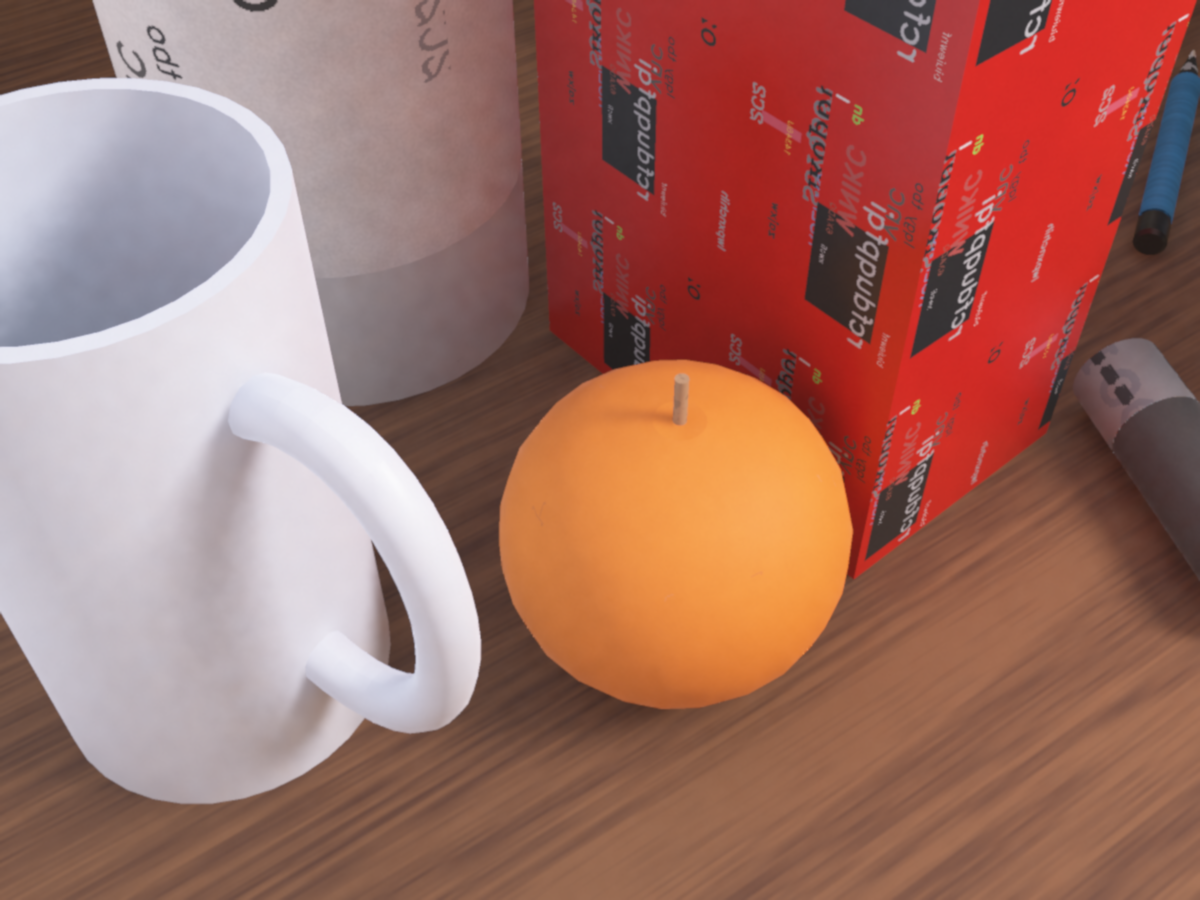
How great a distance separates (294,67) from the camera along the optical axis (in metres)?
0.254

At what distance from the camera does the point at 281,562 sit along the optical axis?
215 millimetres

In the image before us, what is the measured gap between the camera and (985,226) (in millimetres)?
228

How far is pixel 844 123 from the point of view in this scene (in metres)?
0.219

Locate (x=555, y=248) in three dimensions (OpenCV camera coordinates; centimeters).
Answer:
(-1.1, -4.8, 31.5)

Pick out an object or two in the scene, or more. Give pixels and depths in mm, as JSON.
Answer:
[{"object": "battery", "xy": [1149, 432], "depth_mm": 289}]

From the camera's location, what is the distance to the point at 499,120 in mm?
294

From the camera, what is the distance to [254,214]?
217mm

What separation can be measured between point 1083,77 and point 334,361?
0.173m

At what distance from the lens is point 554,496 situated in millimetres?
231

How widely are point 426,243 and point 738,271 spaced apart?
0.074 metres

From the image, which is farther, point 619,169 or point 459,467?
point 459,467

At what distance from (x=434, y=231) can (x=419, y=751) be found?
0.112 metres

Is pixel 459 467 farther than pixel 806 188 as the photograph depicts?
Yes

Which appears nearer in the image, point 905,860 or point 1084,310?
point 905,860

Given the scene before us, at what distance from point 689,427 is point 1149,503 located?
0.121 m

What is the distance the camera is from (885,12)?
0.200 meters

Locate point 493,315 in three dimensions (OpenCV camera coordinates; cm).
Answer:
(-2.6, -3.3, 32.6)
